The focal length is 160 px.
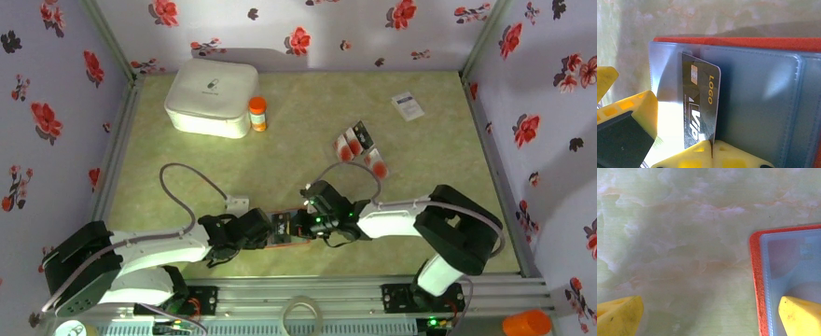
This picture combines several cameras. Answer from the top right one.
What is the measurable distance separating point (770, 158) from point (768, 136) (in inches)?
0.48

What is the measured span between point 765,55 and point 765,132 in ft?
0.12

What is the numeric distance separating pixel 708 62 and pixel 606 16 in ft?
0.73

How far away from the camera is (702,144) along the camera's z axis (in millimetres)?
84

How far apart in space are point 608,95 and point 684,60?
10.32 inches

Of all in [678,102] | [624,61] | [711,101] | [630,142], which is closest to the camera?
[711,101]

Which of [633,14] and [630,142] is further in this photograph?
[633,14]

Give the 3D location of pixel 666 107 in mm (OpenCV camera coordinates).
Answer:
(-41, 23, 152)

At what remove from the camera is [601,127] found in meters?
0.10

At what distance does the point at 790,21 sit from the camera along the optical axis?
7.0 cm

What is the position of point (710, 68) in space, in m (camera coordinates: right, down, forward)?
(0.001, -0.009, 0.087)

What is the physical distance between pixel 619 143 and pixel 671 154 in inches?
2.69

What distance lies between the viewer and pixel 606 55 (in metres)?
0.27

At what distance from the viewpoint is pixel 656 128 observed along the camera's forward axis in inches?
5.15

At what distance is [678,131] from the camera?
144 mm

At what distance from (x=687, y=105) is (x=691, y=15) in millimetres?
65

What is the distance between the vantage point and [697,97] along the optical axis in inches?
4.08

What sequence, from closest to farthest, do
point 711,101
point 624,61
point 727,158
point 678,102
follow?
point 727,158 < point 711,101 < point 678,102 < point 624,61

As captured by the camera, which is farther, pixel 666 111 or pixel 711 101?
pixel 666 111

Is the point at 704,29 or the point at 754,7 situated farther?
the point at 704,29

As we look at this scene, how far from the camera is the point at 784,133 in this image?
7.1 centimetres

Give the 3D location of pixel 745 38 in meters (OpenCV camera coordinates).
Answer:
(0.019, -0.024, 0.083)

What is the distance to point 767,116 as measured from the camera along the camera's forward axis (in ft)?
0.25
